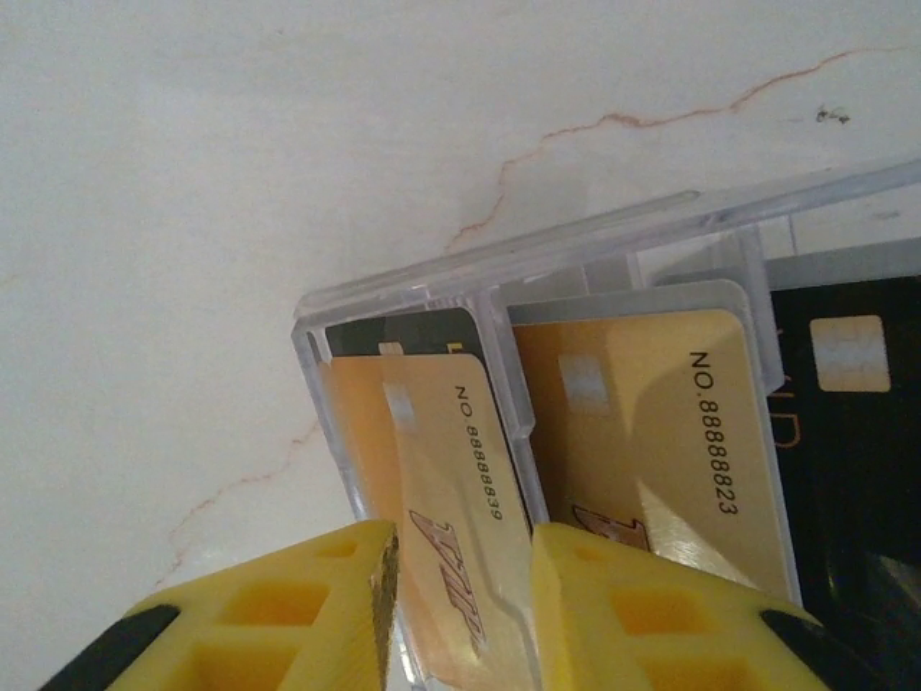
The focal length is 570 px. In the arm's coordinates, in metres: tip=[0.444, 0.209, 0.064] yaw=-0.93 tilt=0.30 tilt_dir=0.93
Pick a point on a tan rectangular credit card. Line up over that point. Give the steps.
Tan rectangular credit card: at (656, 461)
Going straight down, the gripper lands at: (469, 525)
Offset right in the image ≈ 0.029 m
Offset up in the image ≈ 0.018 m
Image right, in the arm's axes = (cos(yaw), sin(yaw)) = (cos(-0.93), sin(-0.93)) = (0.598, -0.802)
Image up, in the arm's axes = (-sin(yaw), cos(yaw)) = (0.802, 0.598)
Move = offset right × image right + offset up × image up = 0.029 × (0.598, -0.802) + 0.018 × (0.802, 0.598) = (0.032, -0.012) m
Target = tip + move = (0.444, 0.209) + (0.032, -0.012) = (0.476, 0.197) m
Distance to move = √(0.032² + (-0.012)²) = 0.034 m
Already lined up (within 0.02 m)? 0.034 ≥ 0.02, so no
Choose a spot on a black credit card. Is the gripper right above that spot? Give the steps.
Black credit card: at (845, 411)
Going straight down, the gripper lands at: (469, 525)
Offset right in the image ≈ 0.054 m
Offset up in the image ≈ 0.027 m
Image right, in the arm's axes = (cos(yaw), sin(yaw)) = (cos(-0.93), sin(-0.93)) = (0.598, -0.802)
Image up, in the arm's axes = (-sin(yaw), cos(yaw)) = (0.802, 0.598)
Move = offset right × image right + offset up × image up = 0.054 × (0.598, -0.802) + 0.027 × (0.802, 0.598) = (0.054, -0.027) m
Target = tip + move = (0.444, 0.209) + (0.054, -0.027) = (0.498, 0.182) m
Distance to move = √(0.054² + (-0.027)²) = 0.060 m
Lined up (within 0.02 m)? 0.060 ≥ 0.02, so no
